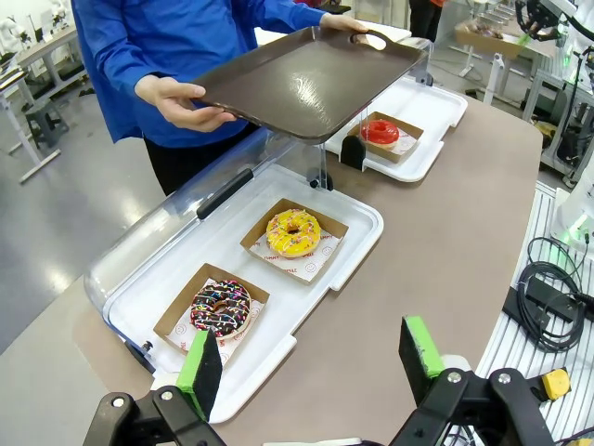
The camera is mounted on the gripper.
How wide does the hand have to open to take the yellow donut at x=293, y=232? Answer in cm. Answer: Best guess: 9.2 cm.
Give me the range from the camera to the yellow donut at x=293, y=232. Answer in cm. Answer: 58.0 cm.
